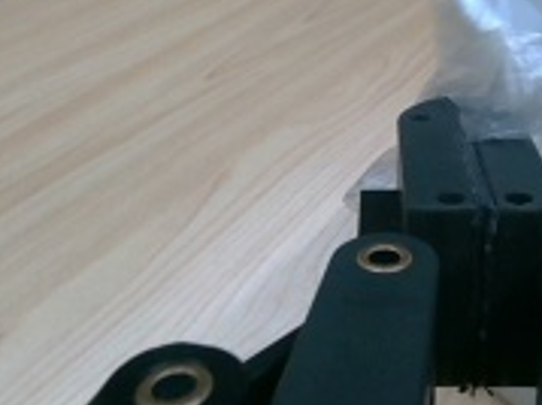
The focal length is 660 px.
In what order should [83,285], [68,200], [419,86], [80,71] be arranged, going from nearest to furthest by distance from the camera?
[83,285]
[68,200]
[419,86]
[80,71]

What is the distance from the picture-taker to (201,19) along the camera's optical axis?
1.357 ft

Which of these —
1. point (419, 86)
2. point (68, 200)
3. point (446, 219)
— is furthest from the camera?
point (419, 86)

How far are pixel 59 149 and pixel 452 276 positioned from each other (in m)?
0.293

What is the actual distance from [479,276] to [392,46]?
317mm

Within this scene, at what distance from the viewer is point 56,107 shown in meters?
0.369

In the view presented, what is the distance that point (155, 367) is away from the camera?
0.066 meters

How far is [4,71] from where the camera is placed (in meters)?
0.394

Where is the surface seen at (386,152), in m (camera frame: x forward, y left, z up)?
(0.324, -0.058, 0.025)

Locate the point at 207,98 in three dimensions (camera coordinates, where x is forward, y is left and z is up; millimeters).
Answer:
(363, 32, 56)

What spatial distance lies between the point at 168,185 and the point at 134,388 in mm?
262

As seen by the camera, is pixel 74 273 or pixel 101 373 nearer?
pixel 101 373

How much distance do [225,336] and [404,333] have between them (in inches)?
8.23

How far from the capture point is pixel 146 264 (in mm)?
294

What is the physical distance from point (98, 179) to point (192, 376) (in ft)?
0.905

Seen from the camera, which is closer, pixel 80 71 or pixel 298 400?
pixel 298 400

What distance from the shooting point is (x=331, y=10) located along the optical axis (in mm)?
410

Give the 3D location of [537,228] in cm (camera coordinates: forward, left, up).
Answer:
(7.9, -3.4, -0.3)

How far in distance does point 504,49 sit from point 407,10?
31.2 centimetres

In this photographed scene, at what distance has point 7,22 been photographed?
0.427 m

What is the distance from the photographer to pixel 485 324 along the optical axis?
3.33 inches

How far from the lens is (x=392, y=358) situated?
6.0cm
